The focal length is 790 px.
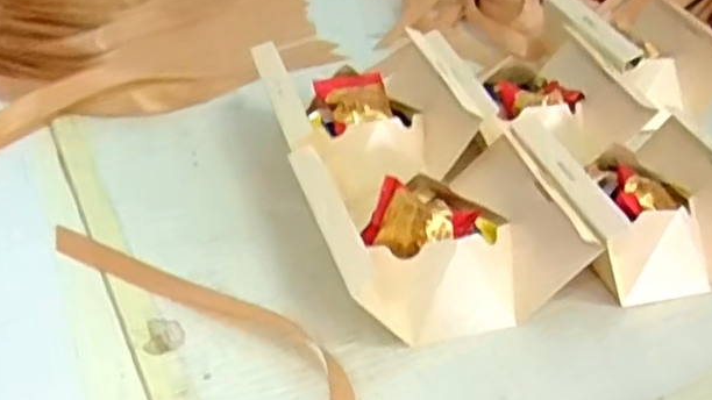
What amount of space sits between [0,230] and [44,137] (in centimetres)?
10.0

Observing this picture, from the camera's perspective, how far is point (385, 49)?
0.738 m

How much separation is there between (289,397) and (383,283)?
0.089m

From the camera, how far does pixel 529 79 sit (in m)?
0.651

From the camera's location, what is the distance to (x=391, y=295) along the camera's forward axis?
0.477 metres

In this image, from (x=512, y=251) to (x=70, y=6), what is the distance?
47.7 cm

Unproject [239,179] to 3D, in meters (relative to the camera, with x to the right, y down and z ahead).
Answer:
(-0.084, -0.015, 0.565)

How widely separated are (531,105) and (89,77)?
35.1 cm

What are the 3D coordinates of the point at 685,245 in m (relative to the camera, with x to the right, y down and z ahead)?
(0.215, 0.030, 0.519)

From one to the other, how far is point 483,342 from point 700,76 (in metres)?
0.356

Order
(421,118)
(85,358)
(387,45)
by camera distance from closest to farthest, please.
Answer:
(85,358) < (421,118) < (387,45)

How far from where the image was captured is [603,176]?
0.563 metres

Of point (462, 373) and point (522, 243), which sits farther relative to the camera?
point (522, 243)

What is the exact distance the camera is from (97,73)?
25.11 inches

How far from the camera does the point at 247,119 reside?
0.624m

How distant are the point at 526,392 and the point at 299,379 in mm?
131

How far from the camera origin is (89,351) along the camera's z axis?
448 millimetres

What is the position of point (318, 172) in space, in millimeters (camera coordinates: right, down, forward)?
(-23, -17, 486)

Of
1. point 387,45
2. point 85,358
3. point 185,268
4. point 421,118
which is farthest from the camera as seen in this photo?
point 387,45

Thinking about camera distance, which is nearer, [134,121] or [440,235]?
[440,235]

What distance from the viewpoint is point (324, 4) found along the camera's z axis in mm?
798

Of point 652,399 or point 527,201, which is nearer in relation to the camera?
point 652,399

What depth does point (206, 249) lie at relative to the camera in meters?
0.518
